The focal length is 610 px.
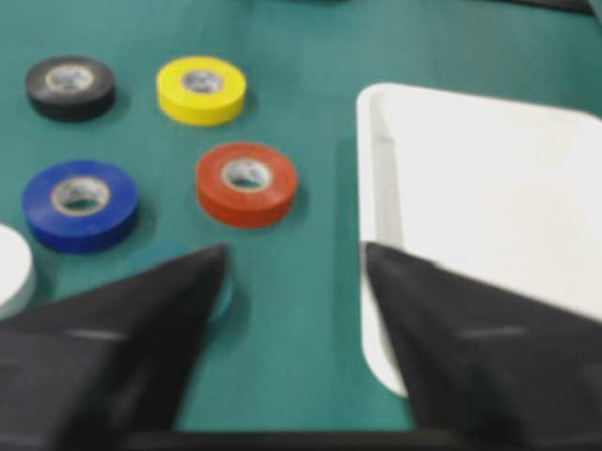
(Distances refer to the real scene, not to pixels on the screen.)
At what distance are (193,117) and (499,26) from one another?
0.412 metres

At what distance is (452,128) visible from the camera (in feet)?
1.722

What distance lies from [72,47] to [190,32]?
4.50 inches

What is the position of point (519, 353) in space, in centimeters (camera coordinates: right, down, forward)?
(3.0, 1.6, 8.1)

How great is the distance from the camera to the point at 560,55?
0.684m

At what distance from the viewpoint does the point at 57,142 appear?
0.473m

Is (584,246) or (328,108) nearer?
(584,246)

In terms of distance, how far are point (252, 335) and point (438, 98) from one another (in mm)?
266

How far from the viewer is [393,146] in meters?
0.523

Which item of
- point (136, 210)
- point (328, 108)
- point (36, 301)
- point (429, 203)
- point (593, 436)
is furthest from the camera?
point (328, 108)

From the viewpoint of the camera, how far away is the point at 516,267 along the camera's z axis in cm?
44.3

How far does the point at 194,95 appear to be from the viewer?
506 mm

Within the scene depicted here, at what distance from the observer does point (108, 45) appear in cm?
57.3

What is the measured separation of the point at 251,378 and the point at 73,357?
28.3cm

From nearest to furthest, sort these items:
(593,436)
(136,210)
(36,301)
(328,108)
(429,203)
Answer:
(593,436), (36,301), (136,210), (429,203), (328,108)

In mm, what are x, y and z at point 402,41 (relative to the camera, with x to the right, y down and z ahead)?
(113, -207, 656)

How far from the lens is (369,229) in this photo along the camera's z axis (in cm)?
39.3

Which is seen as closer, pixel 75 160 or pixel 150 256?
pixel 150 256

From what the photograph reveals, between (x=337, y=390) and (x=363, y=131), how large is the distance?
20.4 centimetres

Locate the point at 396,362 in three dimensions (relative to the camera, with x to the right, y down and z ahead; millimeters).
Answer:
(21, 27, 130)

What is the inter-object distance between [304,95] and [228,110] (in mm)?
86

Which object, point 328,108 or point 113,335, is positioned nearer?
point 113,335

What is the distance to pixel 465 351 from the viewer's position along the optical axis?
89 millimetres
